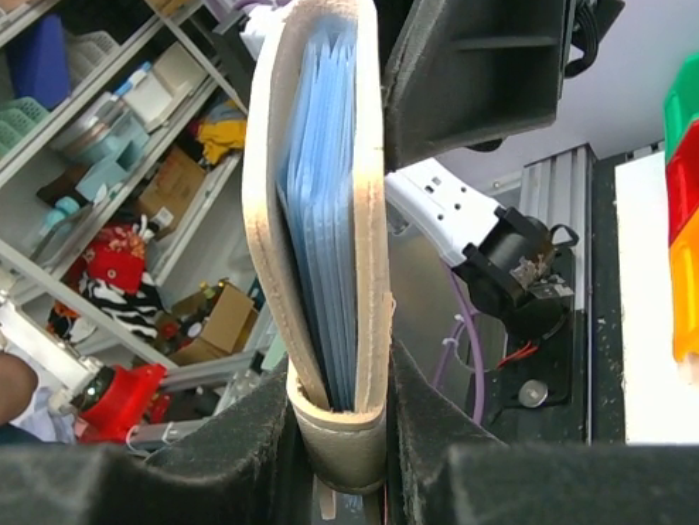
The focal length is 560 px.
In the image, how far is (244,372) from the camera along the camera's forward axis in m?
0.885

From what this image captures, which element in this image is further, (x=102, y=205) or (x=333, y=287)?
(x=102, y=205)

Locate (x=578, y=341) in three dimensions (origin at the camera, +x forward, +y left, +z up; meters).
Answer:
(0.540, -0.227, -0.079)

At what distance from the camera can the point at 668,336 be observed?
0.487m

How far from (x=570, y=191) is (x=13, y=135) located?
1.993 meters

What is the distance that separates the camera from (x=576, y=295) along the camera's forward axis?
1.912 feet

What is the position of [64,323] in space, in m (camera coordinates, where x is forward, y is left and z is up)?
(2.164, 1.092, -0.234)

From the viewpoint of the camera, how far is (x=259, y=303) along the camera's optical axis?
245.6 cm

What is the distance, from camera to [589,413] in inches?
19.36

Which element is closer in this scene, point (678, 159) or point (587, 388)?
point (587, 388)

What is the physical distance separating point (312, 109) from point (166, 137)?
2491mm

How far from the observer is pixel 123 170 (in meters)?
2.232

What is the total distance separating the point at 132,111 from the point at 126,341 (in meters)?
0.977

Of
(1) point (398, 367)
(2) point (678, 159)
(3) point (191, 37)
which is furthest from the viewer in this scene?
(3) point (191, 37)

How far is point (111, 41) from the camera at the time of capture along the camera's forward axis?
2.370 meters

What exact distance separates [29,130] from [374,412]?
2311 mm

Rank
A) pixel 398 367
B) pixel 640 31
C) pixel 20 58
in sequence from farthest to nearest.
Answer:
pixel 20 58, pixel 640 31, pixel 398 367

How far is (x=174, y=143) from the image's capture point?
2.519 metres

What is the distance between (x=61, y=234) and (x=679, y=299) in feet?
6.963

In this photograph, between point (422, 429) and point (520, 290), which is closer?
point (422, 429)

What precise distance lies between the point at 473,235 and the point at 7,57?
7.847 ft

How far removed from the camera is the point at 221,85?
269.1 cm

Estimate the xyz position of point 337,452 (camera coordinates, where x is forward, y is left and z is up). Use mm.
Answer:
(98, 2, -34)
